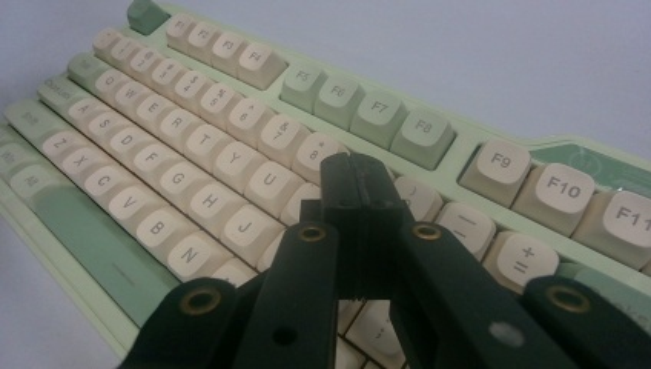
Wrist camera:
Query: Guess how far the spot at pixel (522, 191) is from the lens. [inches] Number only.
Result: 4.2
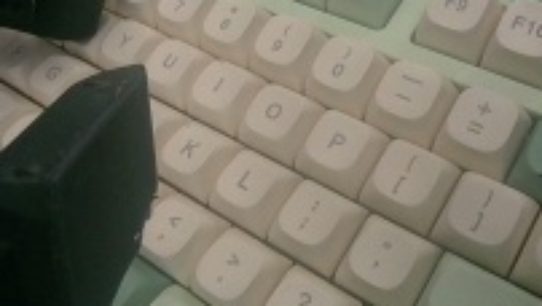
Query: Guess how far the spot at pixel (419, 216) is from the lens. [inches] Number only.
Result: 5.0
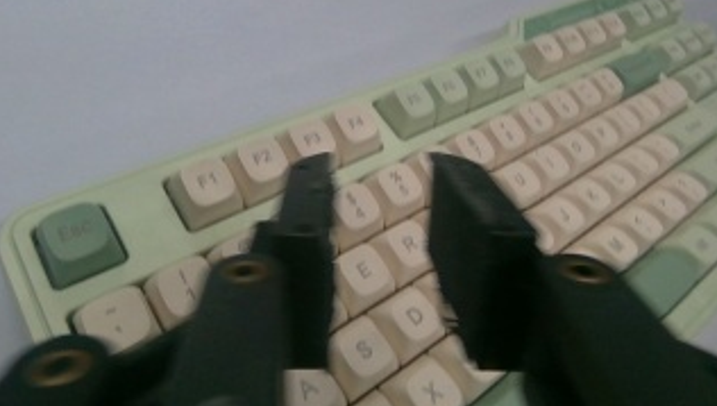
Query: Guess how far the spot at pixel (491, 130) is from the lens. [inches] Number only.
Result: 7.5
